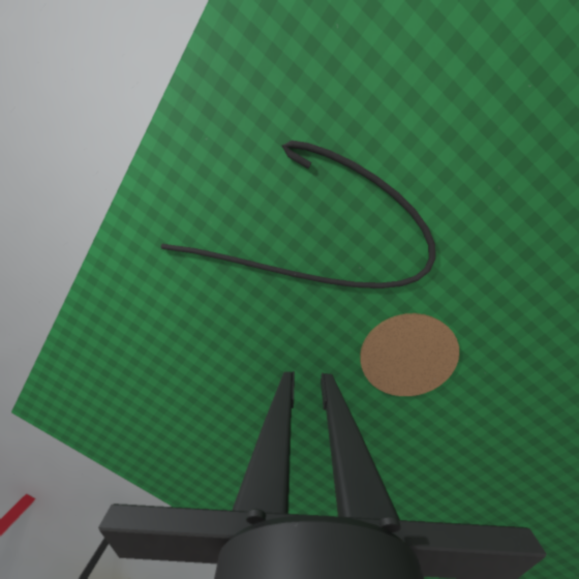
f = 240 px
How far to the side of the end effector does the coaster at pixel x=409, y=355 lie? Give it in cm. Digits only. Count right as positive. 11
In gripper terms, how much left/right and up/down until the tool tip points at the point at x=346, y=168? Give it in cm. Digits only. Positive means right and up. 3, 10
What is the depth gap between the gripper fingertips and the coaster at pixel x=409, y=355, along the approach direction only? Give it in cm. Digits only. 9
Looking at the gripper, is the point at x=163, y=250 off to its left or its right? left
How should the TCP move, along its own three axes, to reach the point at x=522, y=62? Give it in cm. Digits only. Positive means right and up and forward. 15, 17, 13
